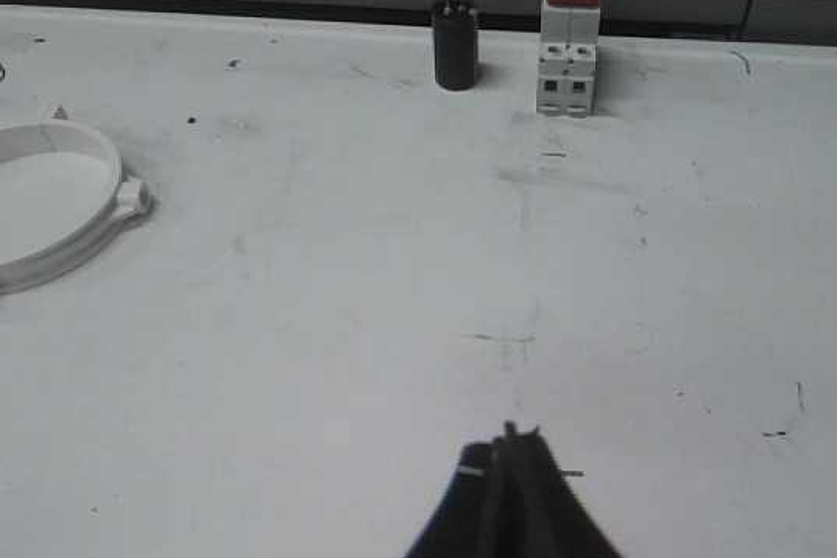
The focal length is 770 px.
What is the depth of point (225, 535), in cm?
32.3
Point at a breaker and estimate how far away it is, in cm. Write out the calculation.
Pixel: (569, 7)
Edge pixels: (542, 42), (596, 45)
Apparent size = sqrt((596 - 542)**2 + (45 - 42)**2) = 54 px
Actual size ~ 3.4 cm
Depth = focal length * actual size / apparent size = 770 * 3.4 / 54 = 48.5 cm
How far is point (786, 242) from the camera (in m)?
0.433
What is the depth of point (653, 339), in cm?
38.9
